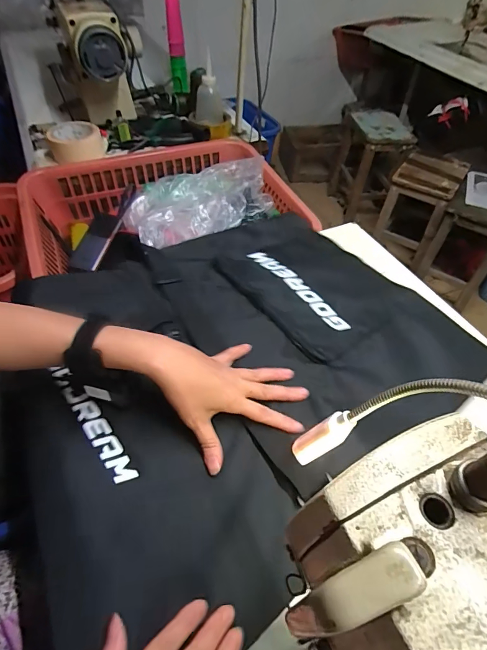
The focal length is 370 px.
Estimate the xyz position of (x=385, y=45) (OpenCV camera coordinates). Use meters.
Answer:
(0.633, -1.245, 1.670)

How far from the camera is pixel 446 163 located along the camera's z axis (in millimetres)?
1436

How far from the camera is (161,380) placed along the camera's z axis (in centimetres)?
33.9

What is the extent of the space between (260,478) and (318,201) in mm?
1829

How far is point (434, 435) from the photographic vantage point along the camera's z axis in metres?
0.147

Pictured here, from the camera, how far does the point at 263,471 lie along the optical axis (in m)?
0.358

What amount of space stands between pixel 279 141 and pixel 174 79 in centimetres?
118.5

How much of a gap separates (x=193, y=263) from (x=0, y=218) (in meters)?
0.715

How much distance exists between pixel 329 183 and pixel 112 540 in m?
2.024

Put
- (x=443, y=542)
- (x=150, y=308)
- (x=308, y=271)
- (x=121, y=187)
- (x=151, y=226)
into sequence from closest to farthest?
(x=443, y=542), (x=150, y=308), (x=308, y=271), (x=151, y=226), (x=121, y=187)

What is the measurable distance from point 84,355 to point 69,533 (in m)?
0.162

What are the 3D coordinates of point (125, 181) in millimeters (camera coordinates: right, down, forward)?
(-247, -300, 782)

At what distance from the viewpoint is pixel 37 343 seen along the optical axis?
0.350m

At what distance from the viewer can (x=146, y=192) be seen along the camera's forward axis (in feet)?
2.438

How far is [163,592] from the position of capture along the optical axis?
1.010ft

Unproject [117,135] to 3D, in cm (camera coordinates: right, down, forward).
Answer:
(-27.5, -41.2, 81.5)

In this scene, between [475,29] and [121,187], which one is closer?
[121,187]

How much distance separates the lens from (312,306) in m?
0.501

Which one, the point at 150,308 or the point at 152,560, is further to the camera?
the point at 150,308

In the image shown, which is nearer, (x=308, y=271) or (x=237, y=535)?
(x=237, y=535)

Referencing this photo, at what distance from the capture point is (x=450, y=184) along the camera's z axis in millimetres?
1337

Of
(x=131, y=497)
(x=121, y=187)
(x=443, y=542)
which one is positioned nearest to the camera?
(x=443, y=542)

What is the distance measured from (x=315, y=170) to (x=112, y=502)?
2.063m
